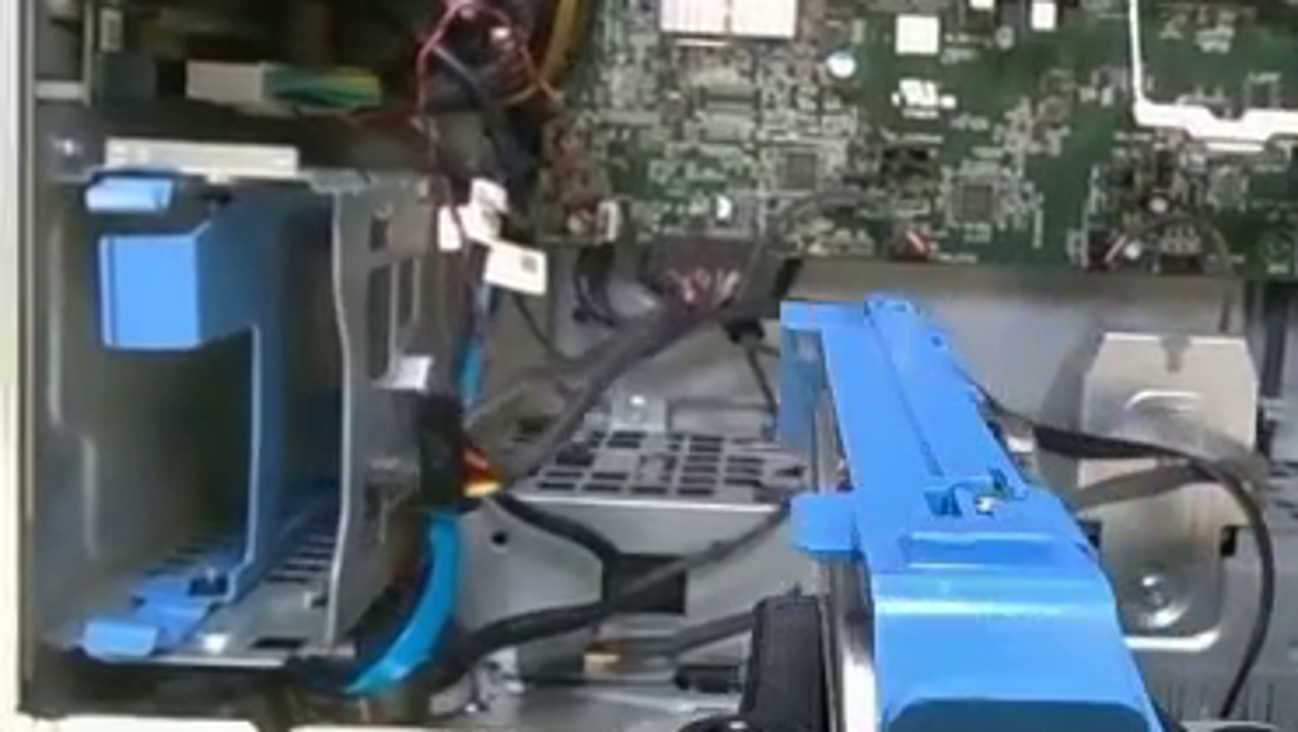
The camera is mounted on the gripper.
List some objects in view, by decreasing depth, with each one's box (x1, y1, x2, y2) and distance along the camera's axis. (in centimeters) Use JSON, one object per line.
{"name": "black cable", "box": [595, 609, 756, 662], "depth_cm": 38.0}
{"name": "black cable", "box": [1018, 417, 1277, 718], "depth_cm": 37.7}
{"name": "blue cable", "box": [346, 287, 493, 697], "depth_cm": 32.9}

